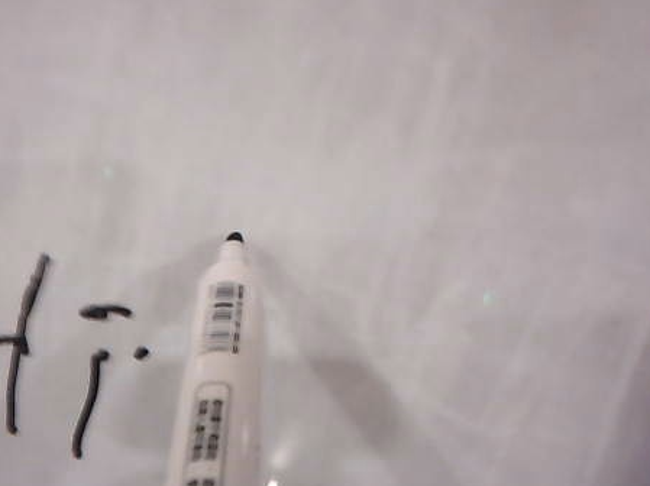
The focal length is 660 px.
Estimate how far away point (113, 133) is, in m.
0.188
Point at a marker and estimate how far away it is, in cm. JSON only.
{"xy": [210, 444], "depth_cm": 10.7}
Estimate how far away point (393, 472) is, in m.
0.205
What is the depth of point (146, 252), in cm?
19.7
